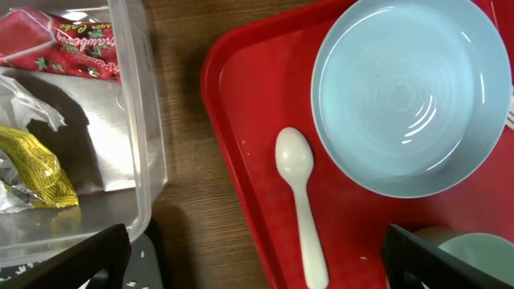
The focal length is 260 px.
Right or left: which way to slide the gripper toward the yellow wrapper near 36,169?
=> left
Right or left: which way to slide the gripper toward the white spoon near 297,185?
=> right
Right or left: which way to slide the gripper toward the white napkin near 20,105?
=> left
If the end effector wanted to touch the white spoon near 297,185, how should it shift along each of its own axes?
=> right: 3.7 centimeters, then down: 6.6 centimeters, then forward: 12.8 centimeters
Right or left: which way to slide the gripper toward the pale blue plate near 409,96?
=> right
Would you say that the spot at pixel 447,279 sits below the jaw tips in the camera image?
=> yes
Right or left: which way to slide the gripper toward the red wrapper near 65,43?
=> left
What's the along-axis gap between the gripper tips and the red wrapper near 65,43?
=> about 13.7 centimeters
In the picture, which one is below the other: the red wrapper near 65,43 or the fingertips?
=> the fingertips
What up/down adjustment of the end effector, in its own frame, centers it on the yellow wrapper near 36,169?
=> down: 3.0 centimeters
